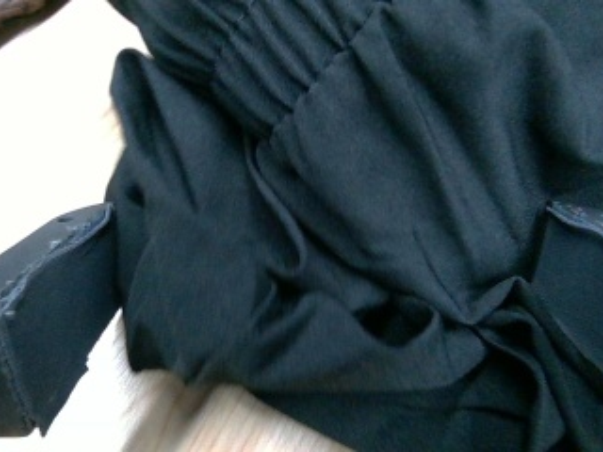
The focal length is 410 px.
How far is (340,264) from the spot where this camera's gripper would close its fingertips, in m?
0.029

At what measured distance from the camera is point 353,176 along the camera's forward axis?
0.083 meters

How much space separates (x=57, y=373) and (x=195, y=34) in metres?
0.070

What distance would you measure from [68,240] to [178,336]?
1.02 inches

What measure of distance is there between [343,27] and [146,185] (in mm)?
52

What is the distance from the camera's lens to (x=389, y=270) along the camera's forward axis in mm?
82

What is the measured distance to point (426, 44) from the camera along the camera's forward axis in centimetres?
8.1

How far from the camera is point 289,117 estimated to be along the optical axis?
0.274 ft

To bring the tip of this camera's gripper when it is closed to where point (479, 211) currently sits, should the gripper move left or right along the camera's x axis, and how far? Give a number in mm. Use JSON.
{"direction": "right", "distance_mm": 27}

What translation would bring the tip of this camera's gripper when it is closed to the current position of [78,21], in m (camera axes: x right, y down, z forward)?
(-0.078, -0.069, 0.010)

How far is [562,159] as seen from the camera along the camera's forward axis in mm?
87

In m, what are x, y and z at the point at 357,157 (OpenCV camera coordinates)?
(0.011, -0.014, 0.083)

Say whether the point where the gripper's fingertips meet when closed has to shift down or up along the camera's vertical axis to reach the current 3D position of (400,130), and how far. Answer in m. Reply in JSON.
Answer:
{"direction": "up", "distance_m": 0.026}

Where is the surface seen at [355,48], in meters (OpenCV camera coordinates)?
(0.011, -0.036, 0.082)

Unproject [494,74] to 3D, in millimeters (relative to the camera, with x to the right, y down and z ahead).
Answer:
(40, -31, 83)

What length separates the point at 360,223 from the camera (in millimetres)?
82

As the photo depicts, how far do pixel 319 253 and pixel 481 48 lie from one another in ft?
0.174

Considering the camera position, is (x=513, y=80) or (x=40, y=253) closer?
(x=40, y=253)

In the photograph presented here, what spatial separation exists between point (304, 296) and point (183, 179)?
0.114 ft

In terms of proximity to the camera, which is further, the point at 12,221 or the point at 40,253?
the point at 12,221

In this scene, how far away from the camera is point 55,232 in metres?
0.071

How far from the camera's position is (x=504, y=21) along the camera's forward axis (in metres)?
0.083

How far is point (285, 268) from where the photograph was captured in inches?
3.22

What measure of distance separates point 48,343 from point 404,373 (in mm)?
61
